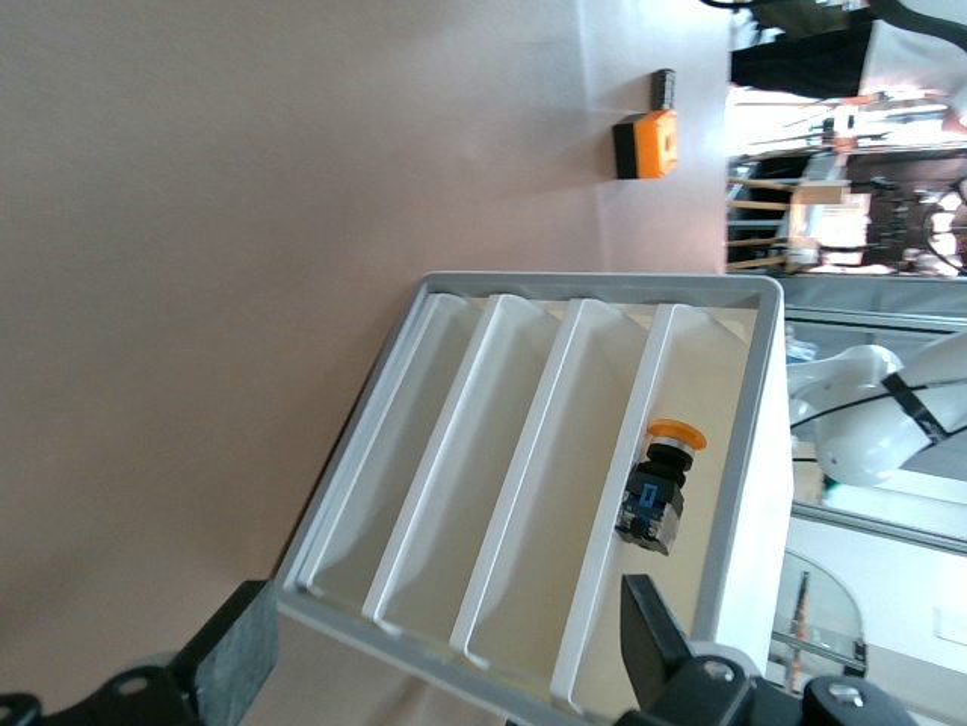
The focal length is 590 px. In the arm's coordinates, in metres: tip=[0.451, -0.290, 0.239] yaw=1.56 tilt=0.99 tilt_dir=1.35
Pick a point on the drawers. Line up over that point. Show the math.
Drawers: at (446, 651)
Spot straight below the gripper: (70, 429)
Error right in the picture ≈ 0.114 m
Error up in the picture ≈ -0.147 m
Picture right, in the arm's axes = (cos(yaw), sin(yaw)) = (cos(1.56), sin(1.56)) = (0.011, 1.000)
Picture up, in the arm's axes = (-sin(yaw), cos(yaw)) = (-1.000, 0.011)
Move = error right * picture right + error up * picture up = 0.114 * (0.011, 1.000) + (-0.147) * (-1.000, 0.011) = (0.148, 0.112) m
New position = tip + move = (0.451, -0.290) + (0.148, 0.112) = (0.599, -0.178) m
Length of the move = sqrt(0.148^2 + 0.112^2) = 0.186 m
Lined up to begin with (within 0.02 m)? 0.186 >= 0.02, so no
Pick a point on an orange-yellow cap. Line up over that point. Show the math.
Orange-yellow cap: at (677, 434)
Spot straight below the gripper: (70, 429)
Error right in the picture ≈ 0.243 m
Error up in the picture ≈ -0.036 m
Picture right, in the arm's axes = (cos(yaw), sin(yaw)) = (cos(1.56), sin(1.56)) = (0.011, 1.000)
Picture up, in the arm's axes = (-sin(yaw), cos(yaw)) = (-1.000, 0.011)
Move = error right * picture right + error up * picture up = 0.243 * (0.011, 1.000) + (-0.036) * (-1.000, 0.011) = (0.039, 0.243) m
New position = tip + move = (0.451, -0.290) + (0.039, 0.243) = (0.490, -0.047) m
Length of the move = sqrt(0.039^2 + 0.243^2) = 0.246 m
Lined up to begin with (within 0.02 m)? 0.246 >= 0.02, so no
